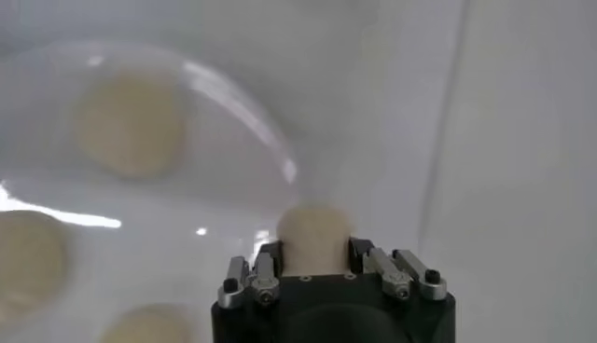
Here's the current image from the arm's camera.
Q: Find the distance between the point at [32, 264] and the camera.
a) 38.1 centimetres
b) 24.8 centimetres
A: b
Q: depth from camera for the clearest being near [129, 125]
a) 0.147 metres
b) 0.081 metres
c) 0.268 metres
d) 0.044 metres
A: c
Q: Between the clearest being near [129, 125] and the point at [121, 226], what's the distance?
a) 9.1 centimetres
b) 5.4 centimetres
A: a
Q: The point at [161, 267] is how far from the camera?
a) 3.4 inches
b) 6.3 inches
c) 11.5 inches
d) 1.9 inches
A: c
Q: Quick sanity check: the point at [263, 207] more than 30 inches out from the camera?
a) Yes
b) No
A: b
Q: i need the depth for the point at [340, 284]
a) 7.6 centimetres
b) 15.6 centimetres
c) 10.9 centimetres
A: b
